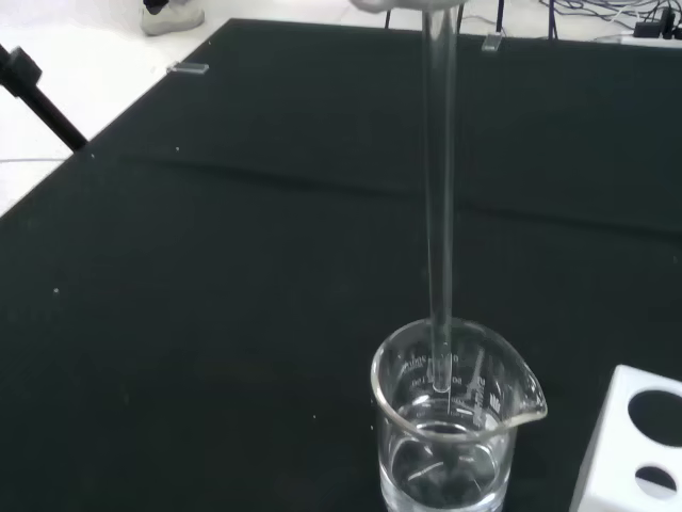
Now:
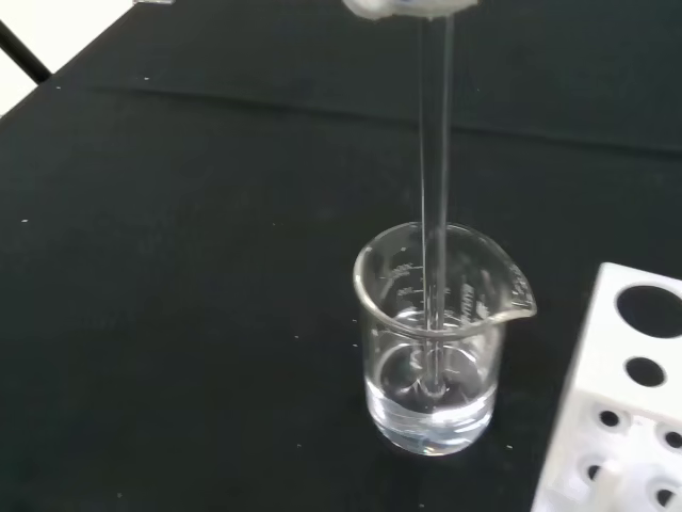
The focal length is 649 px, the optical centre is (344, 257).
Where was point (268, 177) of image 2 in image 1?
[289, 250]
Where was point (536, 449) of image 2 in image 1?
out of view
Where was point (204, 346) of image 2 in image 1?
[221, 423]
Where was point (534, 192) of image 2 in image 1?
[549, 273]
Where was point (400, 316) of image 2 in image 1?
[414, 404]
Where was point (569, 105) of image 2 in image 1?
[585, 184]
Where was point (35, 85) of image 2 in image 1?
[71, 152]
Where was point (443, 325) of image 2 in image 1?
[456, 413]
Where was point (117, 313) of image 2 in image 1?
[139, 386]
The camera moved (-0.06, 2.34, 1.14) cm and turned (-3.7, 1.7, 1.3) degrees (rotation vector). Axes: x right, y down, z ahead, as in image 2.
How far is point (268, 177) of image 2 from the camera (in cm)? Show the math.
In image 1: (289, 250)
Lens distortion: small
Without the rotation = (289, 250) rotated by (3.7, -1.7, -1.3) degrees = (269, 209)
Parallax in y = 209 - 177 = 32 px
Pixels from centre = 209 - 257 = -48 px
Depth = (focal length × move down - pixels from centre × move ahead) / parallax = (649 × 2.34 - (-48) × 1.14) / 32 = (1518.66 - (-54.72)) / 32 = 1573.38 / 32 = 49.2 cm
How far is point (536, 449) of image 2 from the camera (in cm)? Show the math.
In image 1: out of view, so can't triangulate
Estimated depth ≈ 32.1 cm
